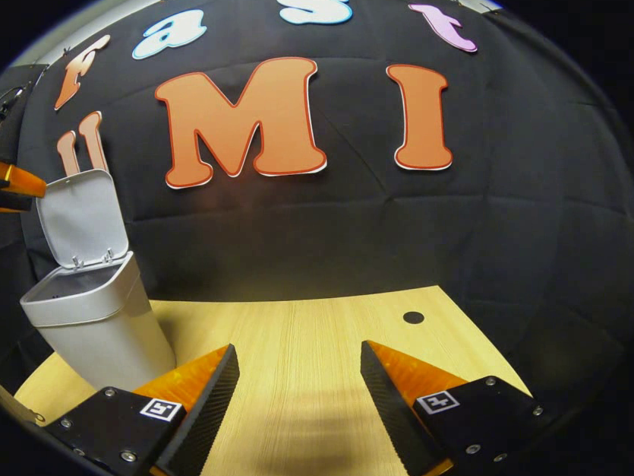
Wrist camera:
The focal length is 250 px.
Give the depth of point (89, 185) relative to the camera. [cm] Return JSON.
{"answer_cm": 28.9}
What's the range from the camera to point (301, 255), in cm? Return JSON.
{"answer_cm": 59.3}
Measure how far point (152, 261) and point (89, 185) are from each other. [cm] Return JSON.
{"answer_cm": 31.5}
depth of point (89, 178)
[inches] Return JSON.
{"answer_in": 11.2}
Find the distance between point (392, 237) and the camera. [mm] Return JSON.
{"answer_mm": 593}
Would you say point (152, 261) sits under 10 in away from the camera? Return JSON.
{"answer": false}
